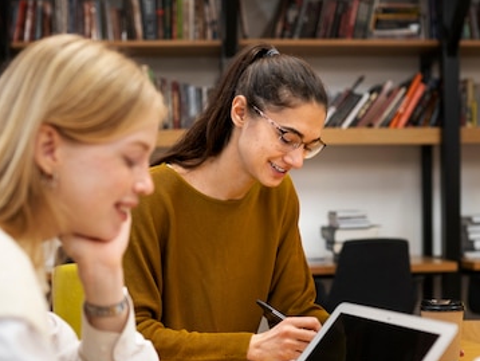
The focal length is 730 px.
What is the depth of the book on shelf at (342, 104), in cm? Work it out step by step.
Edges: (364, 75), (326, 127)
Real span ≈ 35.4 cm
Span in the image = √((364 − 326)² + (127 − 75)²) = 64 px
Distance = focal length × real span ÷ span in the image = 730 × 35.4 ÷ 64 = 403.8 cm
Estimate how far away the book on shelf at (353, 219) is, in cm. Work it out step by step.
Edges: (327, 224), (374, 224)
Real span ≈ 26.4 cm
Span in the image = 374 − 327 = 47 px
Distance = focal length × real span ÷ span in the image = 730 × 26.4 ÷ 47 = 410.0 cm
